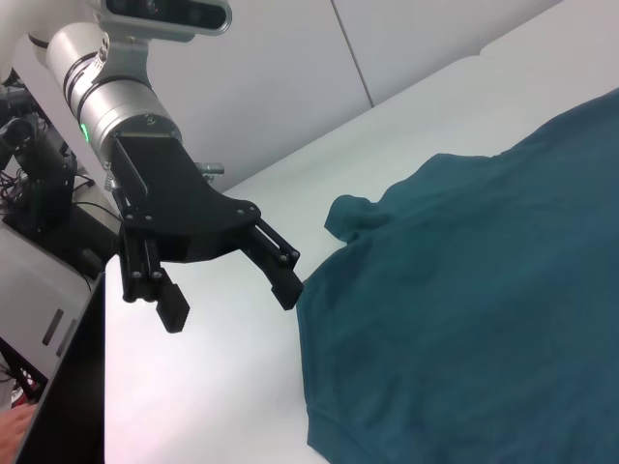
Operator: depth of the spot at <571, 173>
[millimeters]
Robot: It's about 511 mm away.
Operator: How far is the spot at <476, 270> from where the picture was taken? [millimeters]
Robot: About 456 mm.
Operator: Range to the spot at <424, 262>? [millimeters]
Robot: Roughly 484 mm.
Operator: depth from camera for the spot at <481, 271>
[millimeters]
Robot: Close to 453 mm.
Operator: What's the depth of the spot at <366, 240> in this frame? [millimeters]
Robot: 534 mm or so.
Operator: From the camera, how far is the spot at <399, 309>? [millimeters]
Robot: It's roughly 461 mm from the lens.
Operator: Not the pixel distance, the real one: how far is the spot at <318, 385> from the spot at <476, 270>? [millimeters]
Robot: Just about 150 mm.
